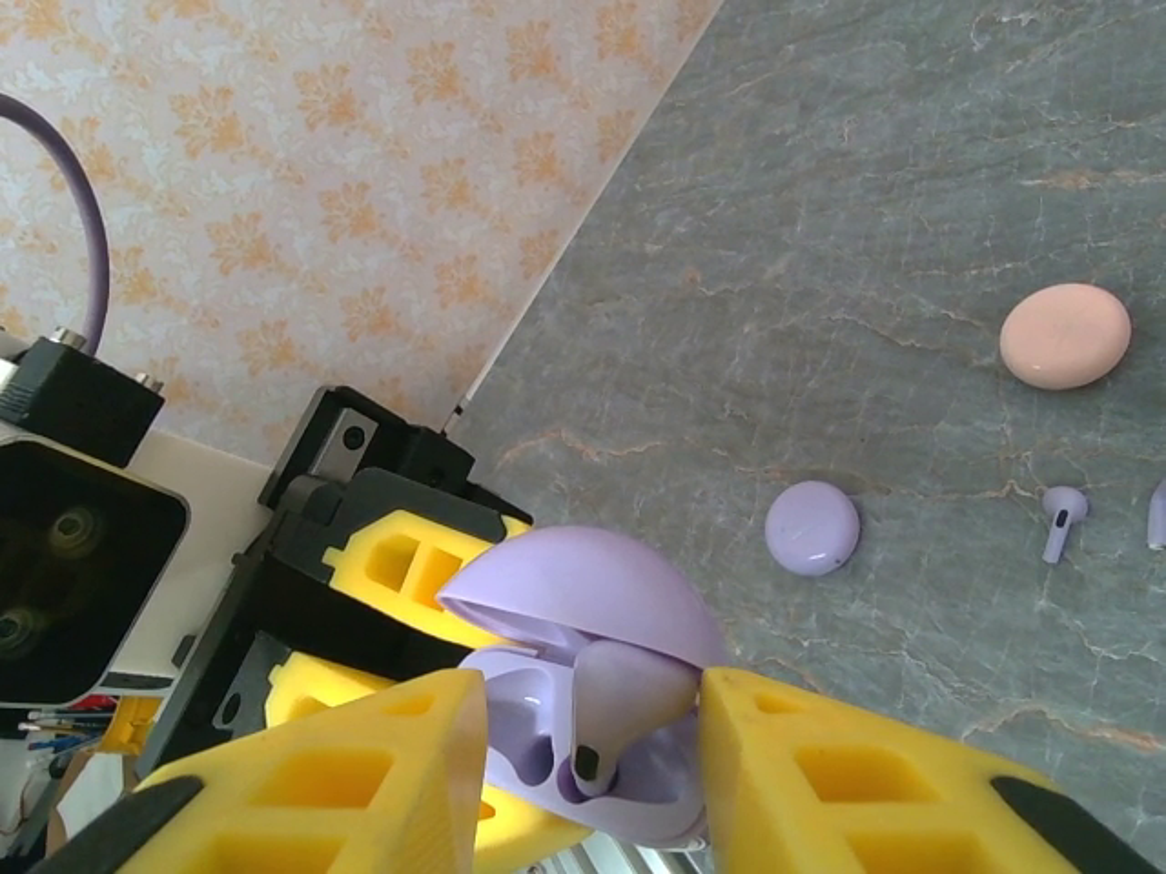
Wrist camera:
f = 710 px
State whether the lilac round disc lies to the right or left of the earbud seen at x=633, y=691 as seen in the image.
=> Right.
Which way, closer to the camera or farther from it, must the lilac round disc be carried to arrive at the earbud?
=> Closer.
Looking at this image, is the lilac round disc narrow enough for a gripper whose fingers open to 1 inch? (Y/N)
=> N.
